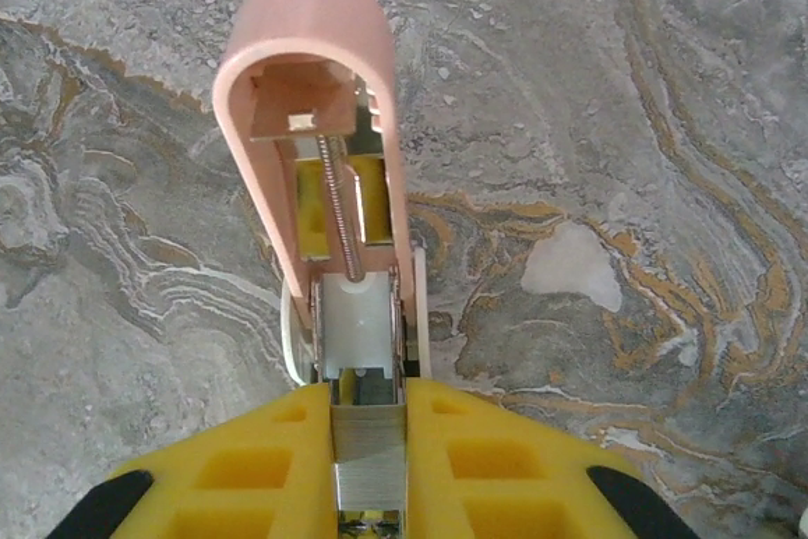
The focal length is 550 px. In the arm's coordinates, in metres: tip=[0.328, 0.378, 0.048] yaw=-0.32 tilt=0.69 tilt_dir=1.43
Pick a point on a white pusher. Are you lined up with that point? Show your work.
White pusher: at (362, 330)
Going straight down, the gripper lands at: (369, 410)
Gap right in the picture ≈ -0.001 m
Gap up in the picture ≈ 0.013 m
Picture right, in the arm's axes = (cos(yaw), sin(yaw)) = (cos(-0.32), sin(-0.32)) = (0.949, -0.315)
Picture up, in the arm's axes = (-sin(yaw), cos(yaw)) = (0.315, 0.949)
Move = gap right · picture right + gap up · picture up = -0.001 · (0.949, -0.315) + 0.013 · (0.315, 0.949) = (0.003, 0.013) m
Goal = tip + move = (0.328, 0.378) + (0.003, 0.013) = (0.331, 0.391) m
Distance to move = √(0.003² + 0.013²) = 0.013 m
Lined up (within 0.02 m)? 0.013 < 0.02, so yes
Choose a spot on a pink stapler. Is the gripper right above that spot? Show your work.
Pink stapler: at (314, 134)
Going straight down, the gripper lands at: (369, 410)
Gap right in the picture ≈ -0.002 m
Gap up in the picture ≈ 0.037 m
Picture right, in the arm's axes = (cos(yaw), sin(yaw)) = (cos(-0.32), sin(-0.32)) = (0.949, -0.315)
Picture up, in the arm's axes = (-sin(yaw), cos(yaw)) = (0.315, 0.949)
Move = gap right · picture right + gap up · picture up = -0.002 · (0.949, -0.315) + 0.037 · (0.315, 0.949) = (0.010, 0.036) m
Goal = tip + move = (0.328, 0.378) + (0.010, 0.036) = (0.338, 0.414) m
Distance to move = √(0.010² + 0.036²) = 0.037 m
Lined up (within 0.02 m)? 0.037 ≥ 0.02, so no
